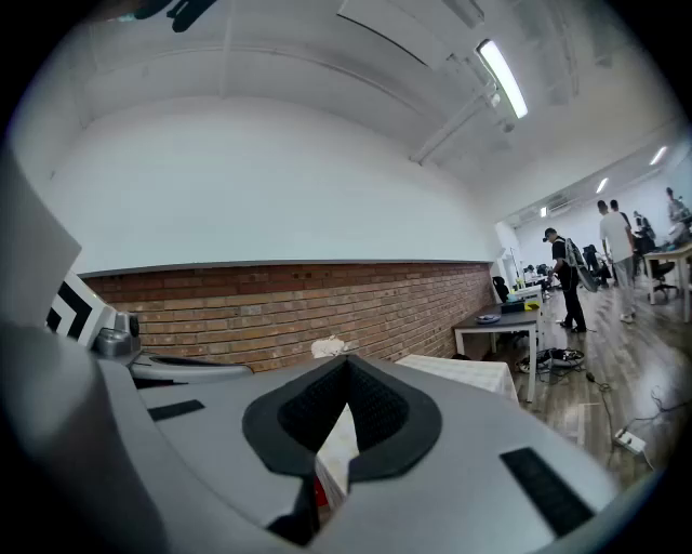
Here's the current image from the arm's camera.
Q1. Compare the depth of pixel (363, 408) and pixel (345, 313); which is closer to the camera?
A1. Pixel (363, 408)

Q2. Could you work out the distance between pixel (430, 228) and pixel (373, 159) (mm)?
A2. 857 millimeters

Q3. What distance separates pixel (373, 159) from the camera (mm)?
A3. 1338 millimeters

